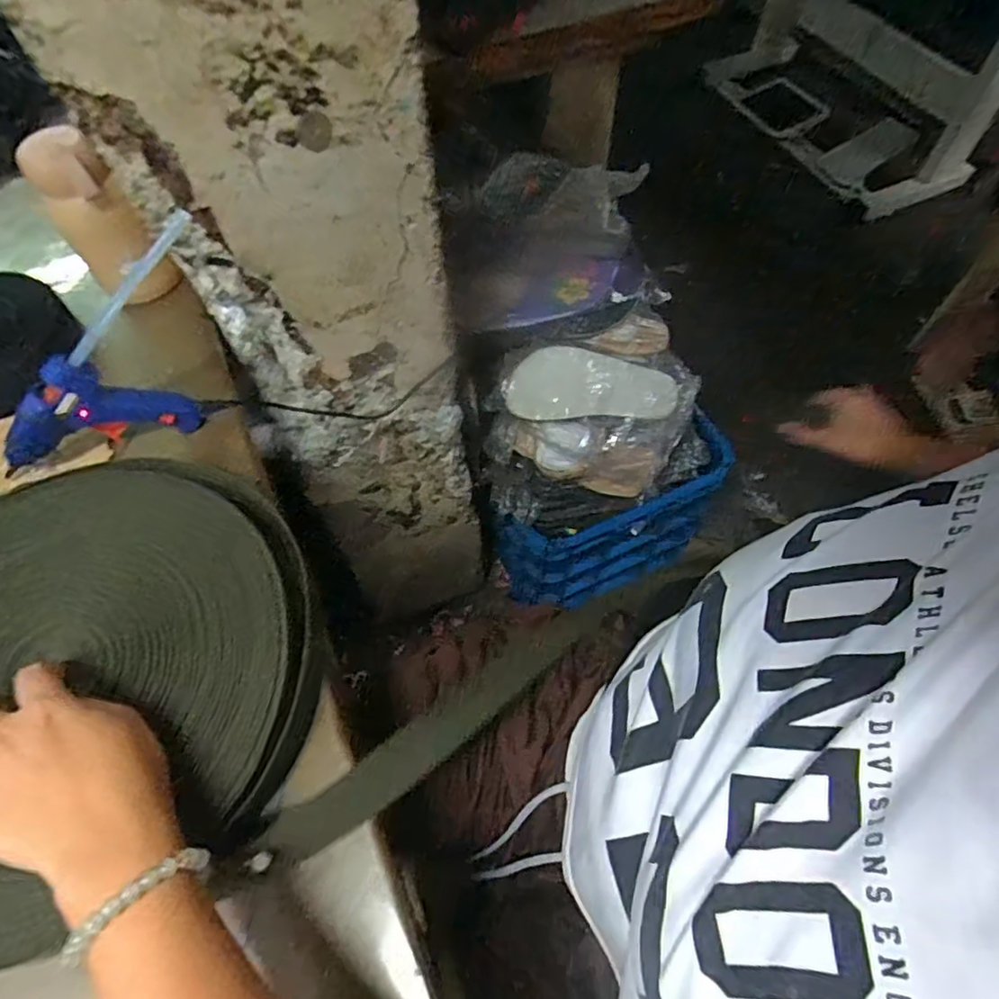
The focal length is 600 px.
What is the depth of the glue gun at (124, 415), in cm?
44.8
